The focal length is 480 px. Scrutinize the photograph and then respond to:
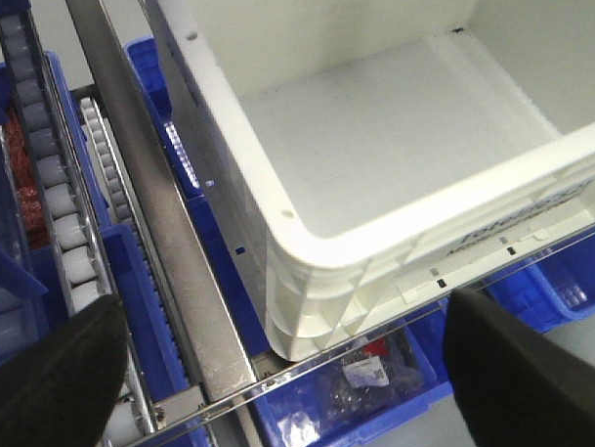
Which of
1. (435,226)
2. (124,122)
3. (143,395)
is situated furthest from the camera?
(124,122)

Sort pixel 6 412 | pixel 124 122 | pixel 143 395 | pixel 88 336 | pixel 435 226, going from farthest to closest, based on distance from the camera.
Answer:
pixel 124 122 → pixel 143 395 → pixel 435 226 → pixel 88 336 → pixel 6 412

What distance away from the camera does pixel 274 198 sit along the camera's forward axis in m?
0.215

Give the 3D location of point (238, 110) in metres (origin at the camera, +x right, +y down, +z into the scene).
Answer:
(-0.029, -0.057, 0.238)

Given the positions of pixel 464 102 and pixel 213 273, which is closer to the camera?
pixel 213 273

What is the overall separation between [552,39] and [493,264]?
0.240 m

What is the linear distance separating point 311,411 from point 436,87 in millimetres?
573

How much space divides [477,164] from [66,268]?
1.321 feet

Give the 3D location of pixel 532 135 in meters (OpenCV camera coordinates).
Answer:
(0.244, -0.092, 0.507)

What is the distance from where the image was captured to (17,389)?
76 millimetres

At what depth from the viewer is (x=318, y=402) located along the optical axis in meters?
0.842

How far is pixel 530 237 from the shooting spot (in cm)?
40.5

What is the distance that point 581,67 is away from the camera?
455mm

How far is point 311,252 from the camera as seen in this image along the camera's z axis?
202 millimetres

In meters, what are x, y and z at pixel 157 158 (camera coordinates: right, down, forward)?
(-0.129, -0.060, 0.441)

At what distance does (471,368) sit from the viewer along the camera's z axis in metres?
0.107

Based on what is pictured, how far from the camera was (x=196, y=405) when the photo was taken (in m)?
0.363

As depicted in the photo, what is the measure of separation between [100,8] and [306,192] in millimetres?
320

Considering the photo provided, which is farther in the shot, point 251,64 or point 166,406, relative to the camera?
point 251,64

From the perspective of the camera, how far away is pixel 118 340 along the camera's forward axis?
11.0 cm

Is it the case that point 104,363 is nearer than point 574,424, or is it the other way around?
point 574,424

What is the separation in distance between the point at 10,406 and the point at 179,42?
0.223 meters

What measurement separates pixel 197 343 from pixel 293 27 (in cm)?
29.6
